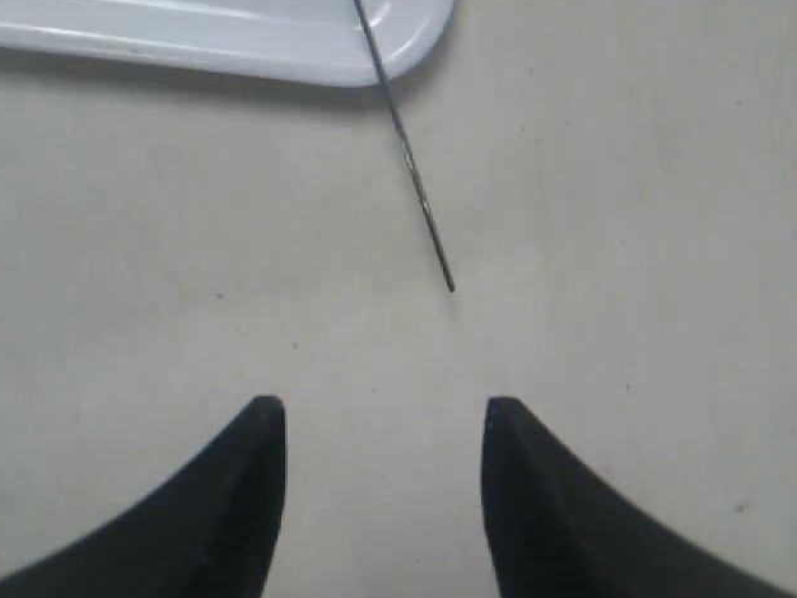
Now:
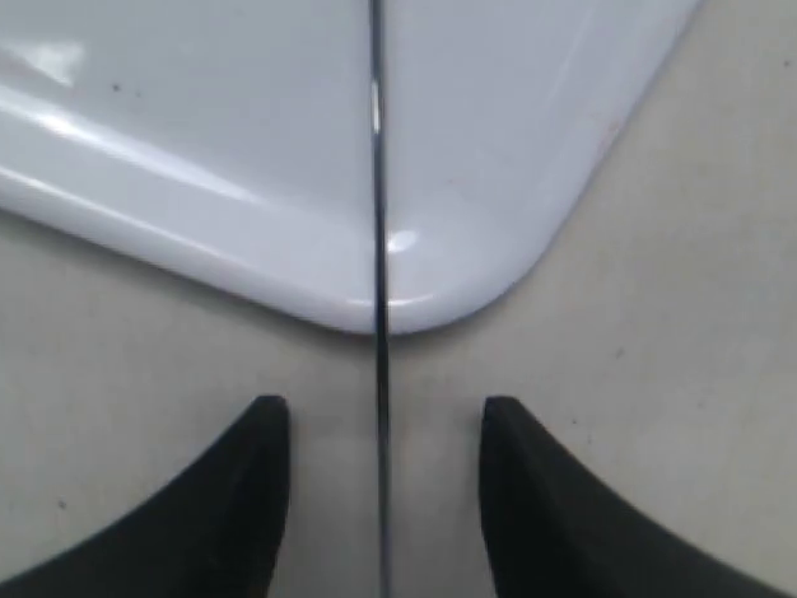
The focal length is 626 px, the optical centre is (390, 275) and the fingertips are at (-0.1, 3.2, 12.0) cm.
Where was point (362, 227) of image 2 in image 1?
[350, 18]
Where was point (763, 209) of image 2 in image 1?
out of view
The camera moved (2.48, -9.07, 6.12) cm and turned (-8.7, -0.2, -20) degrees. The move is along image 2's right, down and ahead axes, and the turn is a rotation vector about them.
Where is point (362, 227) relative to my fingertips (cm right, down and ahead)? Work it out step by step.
Match in image 1: (350, 18)
Lens distortion: small
Corrected for the turn = (350, 18) rotated by (8.7, 0.2, 20) degrees = (464, -97)
Disparity in y = -97 − 227 = -324 px
Pixels from centre = -97 − 275 = -372 px
Depth = (focal length × move down − pixels from centre × move ahead) / disparity = (626 × (-9.07) − (-372) × 6.12) / (-324) = (-5677.82 − (-2276.64)) / (-324) = -3401.18 / (-324) = 10.5 cm
Right of the camera = (x − centre x) × depth / focal length = (362 − 390) × 10.5 / 626 = -0.5 cm
Down from the camera = (y − centre y) × depth / focal length = (227 − 275) × 10.5 / 626 = -0.8 cm
Offset = (right, down, depth) − fingertips = (-0.5, -0.8, 10.5) − (-0.1, 3.2, 12.0) = (-0.4, -4.0, -1.5) cm
Between the fingers? no
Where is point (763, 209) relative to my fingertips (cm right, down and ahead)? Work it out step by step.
Match in image 1: out of view, so can't triangulate
Estimated depth ≈ 11.8 cm
Right of the camera = (x − centre x) × depth / focal length = (763 − 390) × 11.8 / 626 = 7.0 cm
Down from the camera = (y − centre y) × depth / focal length = (209 − 275) × 11.8 / 626 = -1.2 cm
Offset = (right, down, depth) − fingertips = (7.0, -1.2, 11.8) − (-0.1, 3.2, 12.0) = (7.1, -4.4, -0.2) cm
Between the fingers? no
